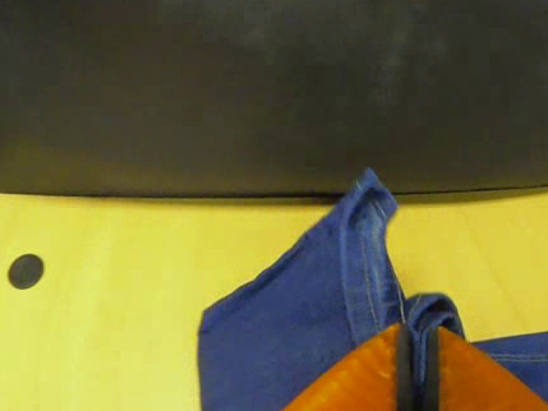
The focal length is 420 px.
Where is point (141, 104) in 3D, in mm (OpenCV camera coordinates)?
(-144, -110, 399)

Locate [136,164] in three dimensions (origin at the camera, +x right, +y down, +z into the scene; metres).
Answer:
(-0.166, -0.049, 0.463)

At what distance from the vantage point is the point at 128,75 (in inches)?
14.61

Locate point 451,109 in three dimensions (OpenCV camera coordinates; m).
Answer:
(0.191, -0.121, 0.405)

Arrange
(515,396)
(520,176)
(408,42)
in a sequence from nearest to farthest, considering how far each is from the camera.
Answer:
(515,396) → (408,42) → (520,176)

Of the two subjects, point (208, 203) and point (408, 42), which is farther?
point (208, 203)

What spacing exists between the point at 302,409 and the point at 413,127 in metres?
0.396

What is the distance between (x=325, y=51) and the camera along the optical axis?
35.5cm

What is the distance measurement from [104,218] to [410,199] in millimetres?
411

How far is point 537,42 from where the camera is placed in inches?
13.07

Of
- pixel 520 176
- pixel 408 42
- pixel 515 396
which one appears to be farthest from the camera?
pixel 520 176

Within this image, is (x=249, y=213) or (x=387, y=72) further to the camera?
(x=249, y=213)

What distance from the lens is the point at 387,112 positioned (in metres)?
0.411

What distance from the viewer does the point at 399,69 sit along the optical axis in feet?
1.207

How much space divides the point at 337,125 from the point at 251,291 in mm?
213

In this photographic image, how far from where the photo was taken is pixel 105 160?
0.456 m

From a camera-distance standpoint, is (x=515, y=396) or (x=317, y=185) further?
(x=317, y=185)

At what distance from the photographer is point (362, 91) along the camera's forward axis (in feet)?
1.278

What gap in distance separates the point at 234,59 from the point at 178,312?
0.279 metres

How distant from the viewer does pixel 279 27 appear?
336 mm

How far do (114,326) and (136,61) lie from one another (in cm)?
28.5

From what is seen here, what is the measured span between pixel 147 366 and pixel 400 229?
1.123ft

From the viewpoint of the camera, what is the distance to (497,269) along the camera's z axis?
1.353 feet
